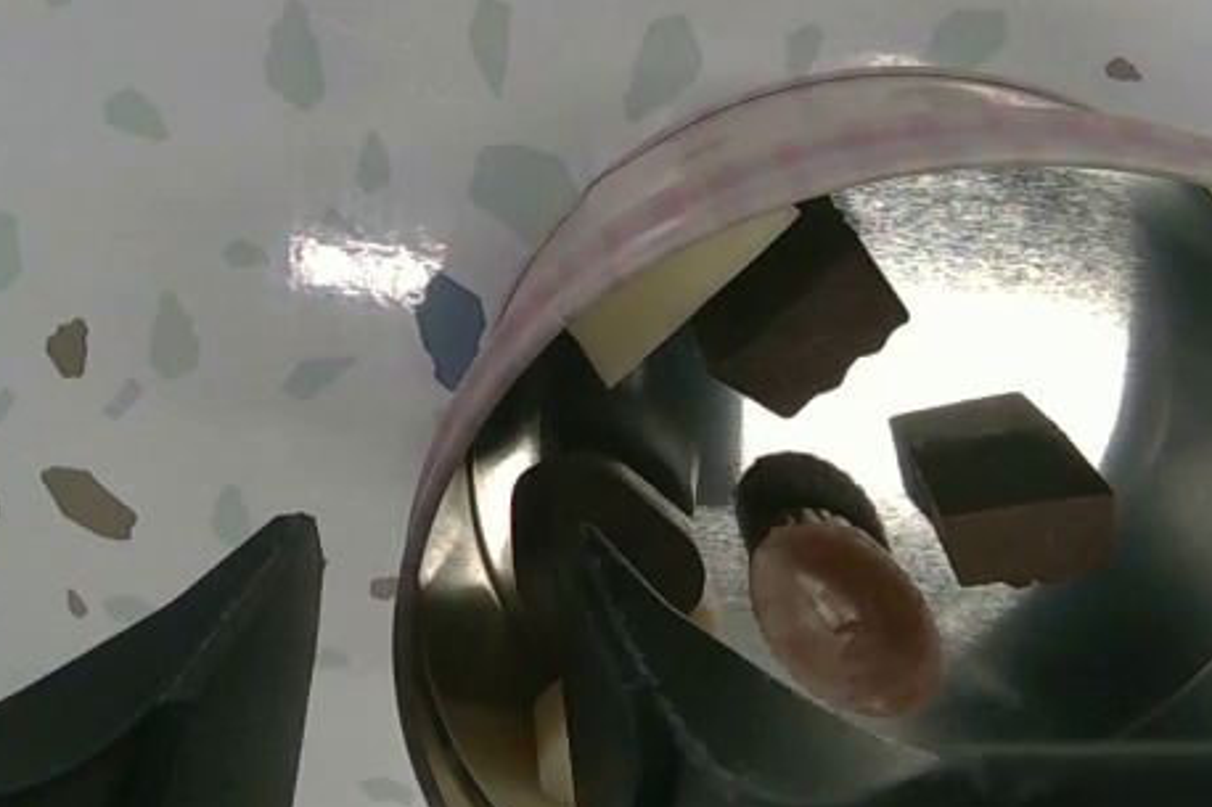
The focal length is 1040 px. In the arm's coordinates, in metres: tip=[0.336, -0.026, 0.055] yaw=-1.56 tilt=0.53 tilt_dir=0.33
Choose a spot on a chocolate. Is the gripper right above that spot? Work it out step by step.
Chocolate: pixel (1017, 504)
Spot straight below the gripper: (437, 527)
Offset right in the image ≈ 0.081 m
Offset up in the image ≈ 0.007 m
Image right, in the arm's axes = (cos(yaw), sin(yaw)) = (cos(-1.56), sin(-1.56)) = (0.011, -1.000)
Image up, in the arm's axes = (-sin(yaw), cos(yaw)) = (1.000, 0.011)
Move = offset right × image right + offset up × image up = 0.081 × (0.011, -1.000) + 0.007 × (1.000, 0.011) = (0.008, -0.081) m
New position = tip + move = (0.336, -0.026) + (0.008, -0.081) = (0.344, -0.107) m
Distance to move = √(0.008² + (-0.081)²) = 0.081 m
Lined up (within 0.02 m)? 0.081 ≥ 0.02, so no
